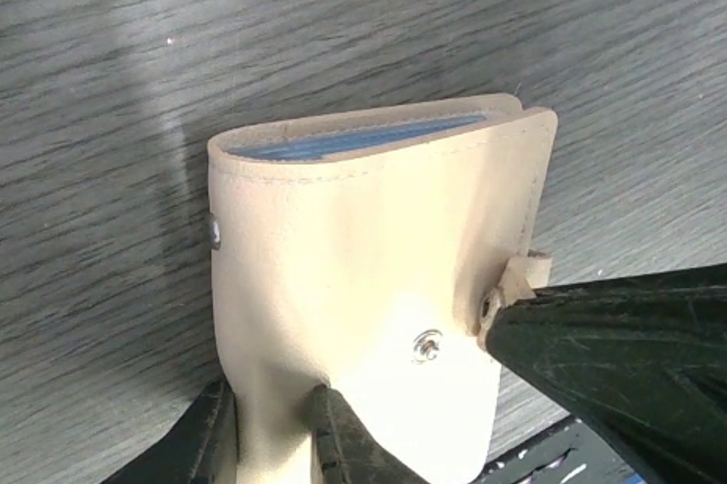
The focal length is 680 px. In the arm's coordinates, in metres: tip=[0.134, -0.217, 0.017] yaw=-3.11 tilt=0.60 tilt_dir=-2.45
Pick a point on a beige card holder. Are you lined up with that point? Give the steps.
Beige card holder: pixel (375, 232)
Where the gripper would land if lowered straight down: (265, 400)
Offset right in the image ≈ 0.016 m
Offset up in the image ≈ 0.041 m
Image right, in the arm's axes = (cos(yaw), sin(yaw)) = (cos(-3.11), sin(-3.11)) = (-1.000, -0.032)
Image up, in the arm's axes = (-sin(yaw), cos(yaw)) = (0.032, -1.000)
Move = offset right · image right + offset up · image up = 0.016 · (-1.000, -0.032) + 0.041 · (0.032, -1.000) = (-0.015, -0.042) m
Goal = tip + move = (0.134, -0.217) + (-0.015, -0.042) = (0.119, -0.259) m
Distance to move = √((-0.015)² + (-0.042)²) = 0.045 m
Lined up (within 0.02 m)? 0.045 ≥ 0.02, so no
